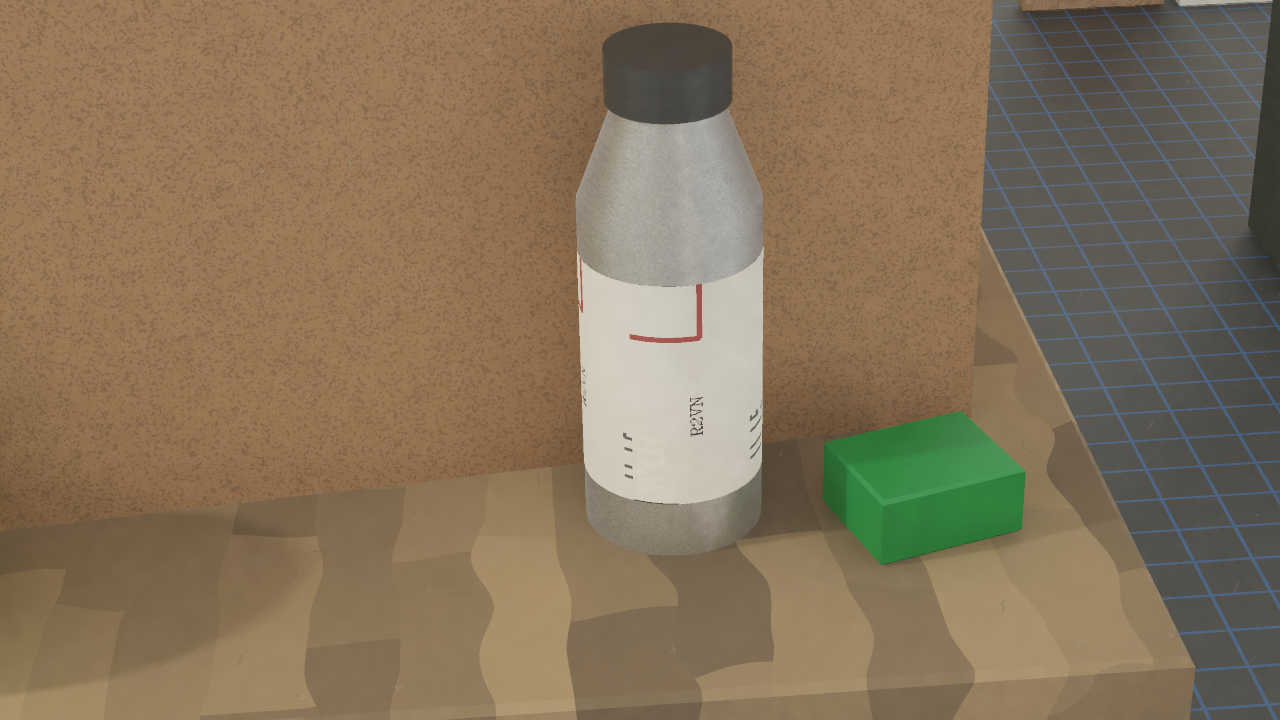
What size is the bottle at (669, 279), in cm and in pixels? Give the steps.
True size ≈ 13.1 cm
Opposite edges: (669, 23), (669, 555)
Size in pixels = 555 - 23 = 532 px
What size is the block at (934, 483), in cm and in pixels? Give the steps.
True size ≈ 4.7 cm
Opposite edges: (831, 509), (1016, 463)
Size in pixels = sqrt((1016 - 831)^2 + (509 - 463)^2) = 191 px
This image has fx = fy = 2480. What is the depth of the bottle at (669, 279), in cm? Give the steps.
Depth = focal length * true size / size in pixels = 2480 * 13.1 / 532 = 61.1 cm
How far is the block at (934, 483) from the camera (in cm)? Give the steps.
Depth = focal length * true size / size in pixels = 2480 * 4.7 / 191 = 61.0 cm
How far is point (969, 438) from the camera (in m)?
0.62
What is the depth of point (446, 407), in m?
0.64
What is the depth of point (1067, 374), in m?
2.61
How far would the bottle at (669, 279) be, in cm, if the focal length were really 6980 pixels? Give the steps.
Depth = focal length * true size / size in pixels = 6980 * 13.1 / 532 = 171.9 cm
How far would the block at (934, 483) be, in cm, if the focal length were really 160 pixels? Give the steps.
Depth = focal length * true size / size in pixels = 160 * 4.7 / 191 = 3.9 cm
